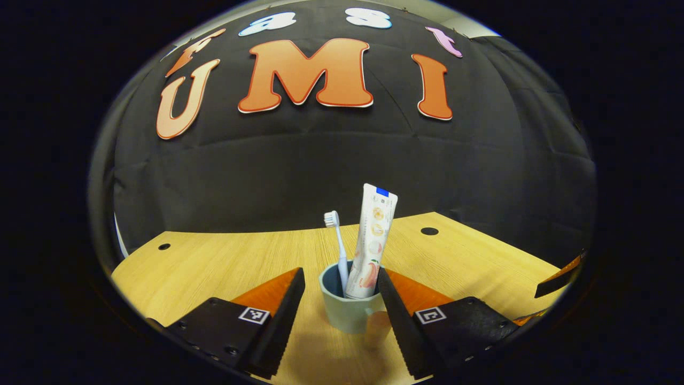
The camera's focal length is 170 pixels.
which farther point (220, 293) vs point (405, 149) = point (405, 149)
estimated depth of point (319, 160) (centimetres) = 45.6
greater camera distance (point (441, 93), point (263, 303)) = point (441, 93)
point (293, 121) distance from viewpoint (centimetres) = 41.0
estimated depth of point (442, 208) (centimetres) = 60.2
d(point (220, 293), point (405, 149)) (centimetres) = 64.9
